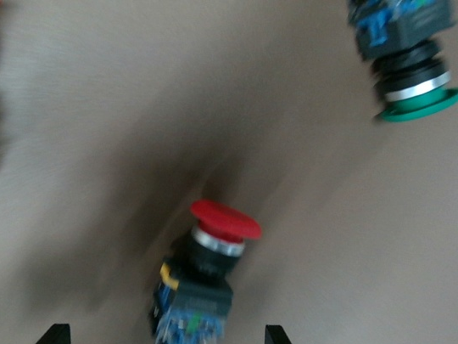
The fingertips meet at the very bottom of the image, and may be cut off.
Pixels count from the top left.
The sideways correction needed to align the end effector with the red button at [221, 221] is 26 millimetres right.
